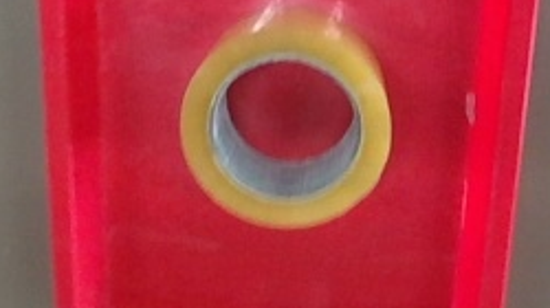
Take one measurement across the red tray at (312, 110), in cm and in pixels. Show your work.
True size ≈ 26.4 cm
Endpoints: (47, 100), (522, 118)
Apparent size = √((522 − 47)² + (118 − 100)²) = 475 px
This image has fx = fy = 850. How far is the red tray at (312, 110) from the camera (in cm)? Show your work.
Distance from the camera = focal length × true size ÷ apparent size = 850 × 26.4 ÷ 475 = 47.2 cm
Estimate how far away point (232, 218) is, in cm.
51.8
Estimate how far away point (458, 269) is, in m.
0.519
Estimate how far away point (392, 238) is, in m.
0.518
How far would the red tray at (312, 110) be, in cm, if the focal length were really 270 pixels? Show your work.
Distance from the camera = focal length × true size ÷ apparent size = 270 × 26.4 ÷ 475 = 15.0 cm
